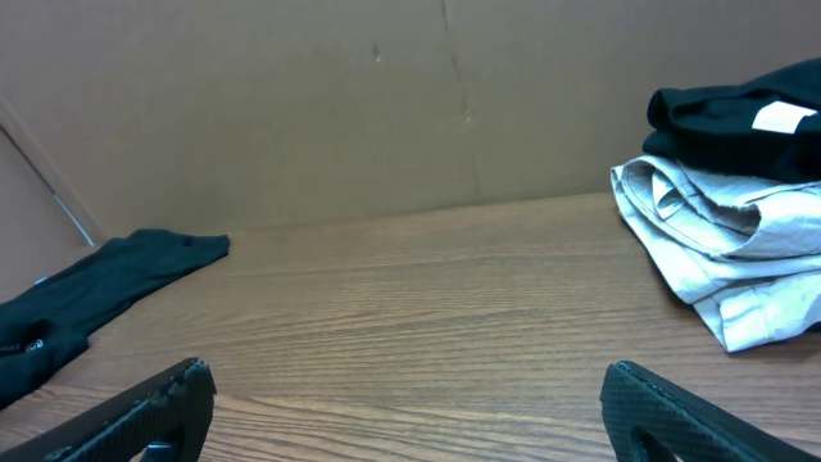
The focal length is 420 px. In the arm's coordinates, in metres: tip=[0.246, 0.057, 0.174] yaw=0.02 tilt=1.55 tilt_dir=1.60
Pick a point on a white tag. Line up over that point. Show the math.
White tag: pixel (779, 116)
Where the gripper would land: below the image
Error right in the image ≈ 0.264 m
Error up in the image ≈ 0.236 m
Image right, in the arm's axes = (cos(yaw), sin(yaw)) = (cos(0.02), sin(0.02)) = (1.000, 0.020)
Image up, in the arm's axes = (-sin(yaw), cos(yaw)) = (-0.020, 1.000)
Move = error right * image right + error up * image up = 0.264 * (1.000, 0.020) + 0.236 * (-0.020, 1.000) = (0.259, 0.241) m
Goal = tip + move = (0.246, 0.057) + (0.259, 0.241) = (0.505, 0.298) m
Distance to move = sqrt(0.259^2 + 0.241^2) = 0.354 m
Lined up before the move (within 0.02 m)? 0.354 >= 0.02, so no
